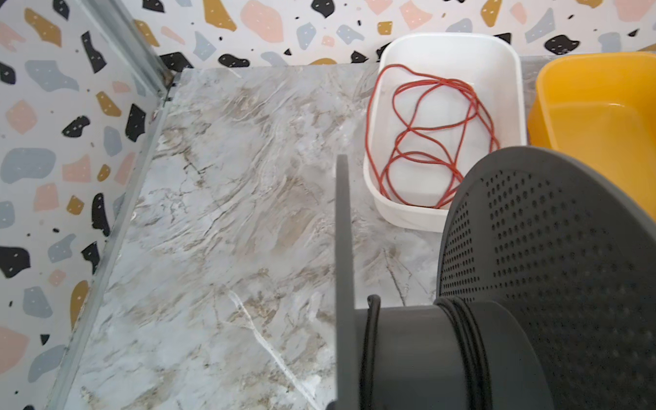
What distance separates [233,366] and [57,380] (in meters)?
0.244

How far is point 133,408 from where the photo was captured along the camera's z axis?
33.3 cm

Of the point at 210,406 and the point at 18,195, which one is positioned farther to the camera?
the point at 18,195

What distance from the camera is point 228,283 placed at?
1.242 feet

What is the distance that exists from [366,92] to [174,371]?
0.401 m

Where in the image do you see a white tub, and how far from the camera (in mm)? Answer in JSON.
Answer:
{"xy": [446, 49], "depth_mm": 428}

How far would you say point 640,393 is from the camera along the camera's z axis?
0.192 ft

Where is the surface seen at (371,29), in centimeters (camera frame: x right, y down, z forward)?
(6.5, -23.3, 49.0)

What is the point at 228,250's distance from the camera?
1.309ft

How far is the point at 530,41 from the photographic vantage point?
18.64 inches

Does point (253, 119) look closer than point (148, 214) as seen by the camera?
No

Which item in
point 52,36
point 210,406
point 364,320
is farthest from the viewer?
point 52,36

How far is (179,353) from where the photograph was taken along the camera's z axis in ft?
1.152

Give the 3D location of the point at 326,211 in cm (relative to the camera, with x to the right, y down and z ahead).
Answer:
(0.0, 1.0, 40.1)

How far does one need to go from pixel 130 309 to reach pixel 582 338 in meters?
0.429

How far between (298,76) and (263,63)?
7.5 cm

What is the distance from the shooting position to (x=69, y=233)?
0.446 m

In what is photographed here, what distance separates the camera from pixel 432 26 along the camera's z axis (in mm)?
477
